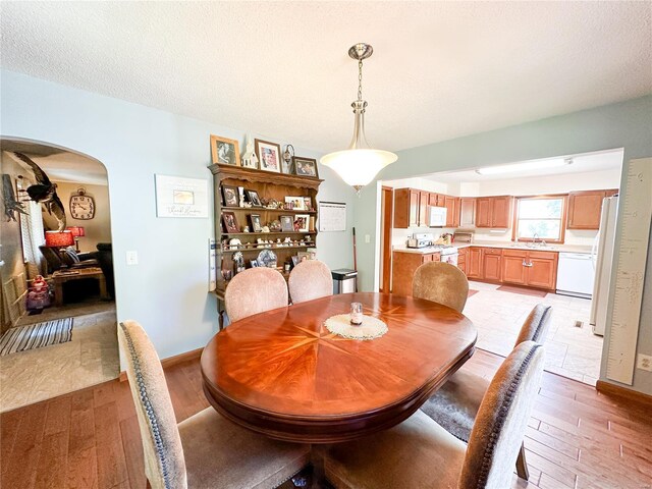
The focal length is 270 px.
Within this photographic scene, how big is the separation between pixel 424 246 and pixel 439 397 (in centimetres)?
415

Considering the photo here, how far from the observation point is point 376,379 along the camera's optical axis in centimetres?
108

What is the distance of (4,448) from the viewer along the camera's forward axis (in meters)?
1.61

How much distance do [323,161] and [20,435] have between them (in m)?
2.64

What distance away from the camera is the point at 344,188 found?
4.02 meters

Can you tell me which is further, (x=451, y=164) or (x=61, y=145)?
(x=451, y=164)

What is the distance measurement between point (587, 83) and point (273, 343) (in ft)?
8.88

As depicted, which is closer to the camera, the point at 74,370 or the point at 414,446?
the point at 414,446

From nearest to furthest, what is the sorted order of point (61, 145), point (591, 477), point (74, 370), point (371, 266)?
point (591, 477) < point (61, 145) < point (74, 370) < point (371, 266)

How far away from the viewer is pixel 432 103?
7.17ft

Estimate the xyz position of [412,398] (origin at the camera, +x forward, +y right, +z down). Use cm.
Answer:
(100, 32, 58)

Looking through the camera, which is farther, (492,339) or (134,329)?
(492,339)

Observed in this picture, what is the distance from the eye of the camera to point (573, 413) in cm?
199

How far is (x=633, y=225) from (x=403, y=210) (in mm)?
2981

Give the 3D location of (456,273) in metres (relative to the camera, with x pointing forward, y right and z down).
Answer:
(2.28, 1.12, 0.25)

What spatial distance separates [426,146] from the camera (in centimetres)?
329

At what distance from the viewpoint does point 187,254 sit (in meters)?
2.64

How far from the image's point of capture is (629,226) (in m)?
2.12

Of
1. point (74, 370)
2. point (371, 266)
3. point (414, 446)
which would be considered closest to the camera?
point (414, 446)

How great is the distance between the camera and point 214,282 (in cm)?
282

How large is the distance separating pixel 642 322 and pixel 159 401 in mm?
3302

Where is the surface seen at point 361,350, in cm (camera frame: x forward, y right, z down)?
(131, 17, 52)

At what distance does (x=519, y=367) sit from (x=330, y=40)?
1.69 metres
